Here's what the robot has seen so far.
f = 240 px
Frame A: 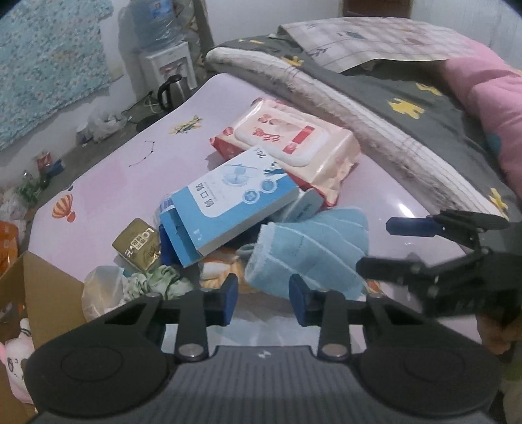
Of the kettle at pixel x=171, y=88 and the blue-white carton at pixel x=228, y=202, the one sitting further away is the kettle.
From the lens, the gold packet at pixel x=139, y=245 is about 27 cm away.
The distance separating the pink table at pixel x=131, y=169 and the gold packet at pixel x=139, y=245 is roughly 19 cm.
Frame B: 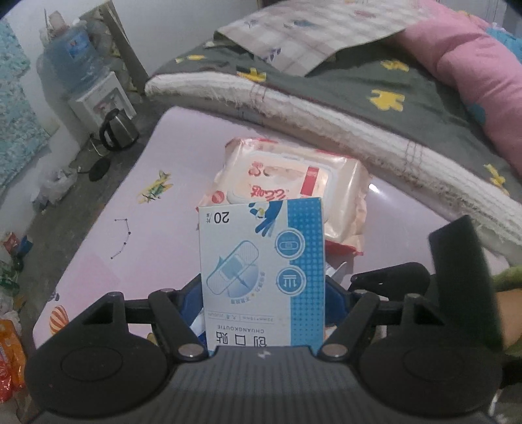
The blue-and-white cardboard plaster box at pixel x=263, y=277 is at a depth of 13 cm.
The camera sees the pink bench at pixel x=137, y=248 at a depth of 33 cm.
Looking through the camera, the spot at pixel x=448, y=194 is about 27 cm away.
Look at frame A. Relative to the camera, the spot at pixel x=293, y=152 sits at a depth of 29 cm.
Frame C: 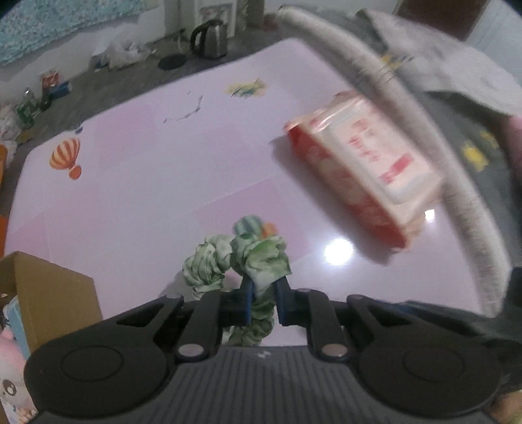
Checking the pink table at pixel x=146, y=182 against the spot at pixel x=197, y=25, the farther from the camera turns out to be the spot at pixel x=197, y=25.
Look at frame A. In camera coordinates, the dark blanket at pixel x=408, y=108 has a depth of 37 cm.
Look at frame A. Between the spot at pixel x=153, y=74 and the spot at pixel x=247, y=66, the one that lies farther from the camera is the spot at pixel x=153, y=74.
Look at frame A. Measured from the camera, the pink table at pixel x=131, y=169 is 38 cm away.
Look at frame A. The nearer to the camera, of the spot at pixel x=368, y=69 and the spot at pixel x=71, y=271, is the spot at pixel x=71, y=271.
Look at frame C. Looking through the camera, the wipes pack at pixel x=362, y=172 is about 24 cm away.
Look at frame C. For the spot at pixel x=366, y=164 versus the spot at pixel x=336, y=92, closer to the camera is the spot at pixel x=366, y=164.
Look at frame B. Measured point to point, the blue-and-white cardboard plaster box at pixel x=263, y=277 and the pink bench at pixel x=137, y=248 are 27 cm apart.
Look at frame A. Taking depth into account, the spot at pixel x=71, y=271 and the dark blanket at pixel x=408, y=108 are 65 cm apart.
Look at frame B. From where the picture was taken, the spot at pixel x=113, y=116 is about 102 cm away.
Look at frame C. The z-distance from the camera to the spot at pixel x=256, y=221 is 26 cm.
